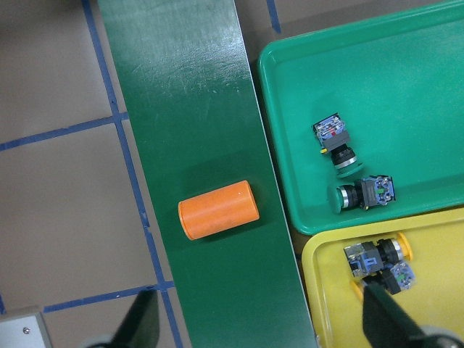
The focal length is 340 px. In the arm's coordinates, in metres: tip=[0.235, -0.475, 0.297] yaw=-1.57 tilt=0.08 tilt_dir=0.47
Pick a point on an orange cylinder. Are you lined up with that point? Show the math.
Orange cylinder: pixel (221, 209)
Where the gripper would land: (252, 218)
Gap right in the picture: about -0.033 m
Gap up in the picture: about 0.011 m
Picture right, in the arm's axes = (cos(yaw), sin(yaw)) = (cos(-1.57), sin(-1.57)) = (0.001, -1.000)
Picture up, in the arm's axes = (-sin(yaw), cos(yaw)) = (1.000, 0.001)
Move = gap right * picture right + gap up * picture up = -0.033 * (0.001, -1.000) + 0.011 * (1.000, 0.001) = (0.011, 0.033) m
Goal = tip + move = (0.235, -0.475) + (0.011, 0.033) = (0.246, -0.442) m
Distance to move = sqrt(0.011^2 + 0.033^2) = 0.035 m
Lined up (within 0.02 m)? 0.035 >= 0.02, so no
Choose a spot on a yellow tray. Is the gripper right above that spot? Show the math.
Yellow tray: pixel (433, 302)
Where the gripper would land: (252, 218)
Gap right in the picture: about 0.251 m
Gap up in the picture: about -0.137 m
Picture right, in the arm's axes = (cos(yaw), sin(yaw)) = (cos(-1.57), sin(-1.57)) = (0.001, -1.000)
Picture up, in the arm's axes = (-sin(yaw), cos(yaw)) = (1.000, 0.001)
Move = gap right * picture right + gap up * picture up = 0.251 * (0.001, -1.000) + (-0.137) * (1.000, 0.001) = (-0.137, -0.251) m
Goal = tip + move = (0.235, -0.475) + (-0.137, -0.251) = (0.098, -0.726) m
Distance to move = sqrt((-0.137)^2 + (-0.251)^2) = 0.286 m
Lined up (within 0.02 m)? 0.286 >= 0.02, so no
